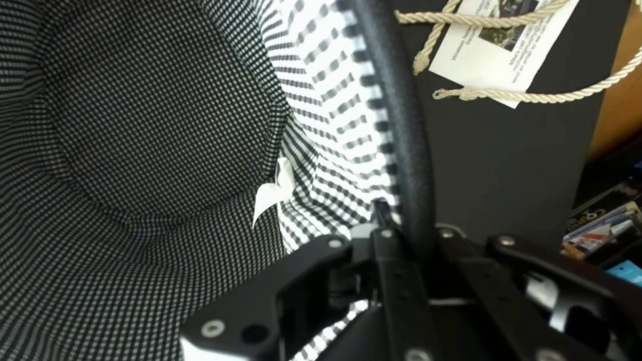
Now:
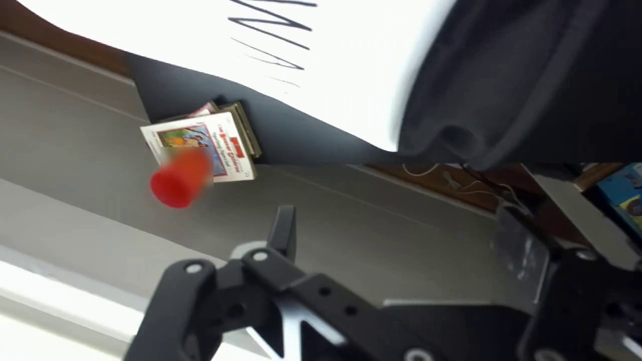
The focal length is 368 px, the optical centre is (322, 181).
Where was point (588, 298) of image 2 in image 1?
on the gripper
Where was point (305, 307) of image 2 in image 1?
on the gripper
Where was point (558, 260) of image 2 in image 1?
on the gripper
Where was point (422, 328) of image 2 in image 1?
on the gripper
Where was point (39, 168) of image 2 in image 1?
out of view
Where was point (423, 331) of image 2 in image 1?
on the gripper
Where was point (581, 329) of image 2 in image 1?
on the gripper
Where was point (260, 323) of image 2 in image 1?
on the gripper
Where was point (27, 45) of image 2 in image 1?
out of view
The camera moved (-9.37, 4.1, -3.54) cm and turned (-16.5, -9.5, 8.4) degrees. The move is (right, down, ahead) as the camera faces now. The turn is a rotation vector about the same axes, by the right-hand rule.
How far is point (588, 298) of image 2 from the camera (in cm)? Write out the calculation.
Match in image 1: it moves with the camera, so can't triangulate
Depth by eye ≈ 8.9 cm
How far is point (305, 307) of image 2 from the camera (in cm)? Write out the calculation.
Match in image 1: it moves with the camera, so can't triangulate
Depth by eye ≈ 8.7 cm
